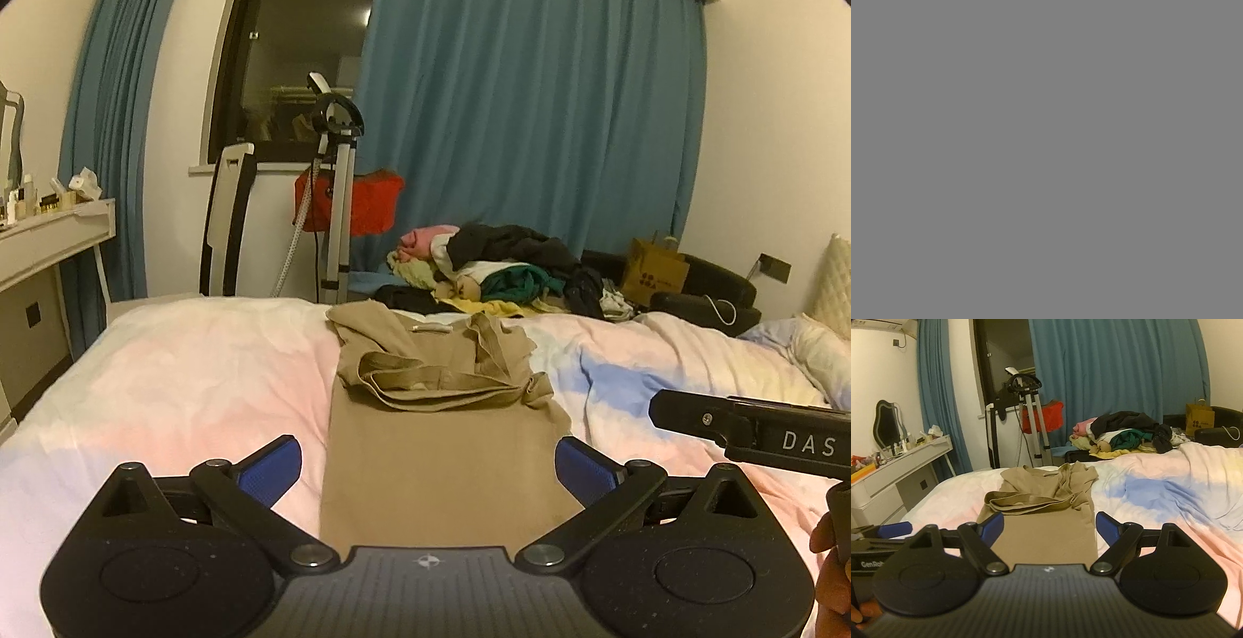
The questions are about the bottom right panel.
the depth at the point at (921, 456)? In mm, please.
about 1232 mm
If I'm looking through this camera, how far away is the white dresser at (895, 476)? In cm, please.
about 94.2 cm
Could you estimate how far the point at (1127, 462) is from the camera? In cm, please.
about 55.7 cm
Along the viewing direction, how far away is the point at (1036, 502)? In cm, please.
about 39.2 cm
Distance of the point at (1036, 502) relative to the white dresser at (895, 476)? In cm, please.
about 119.6 cm
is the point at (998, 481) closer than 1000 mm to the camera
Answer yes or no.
yes
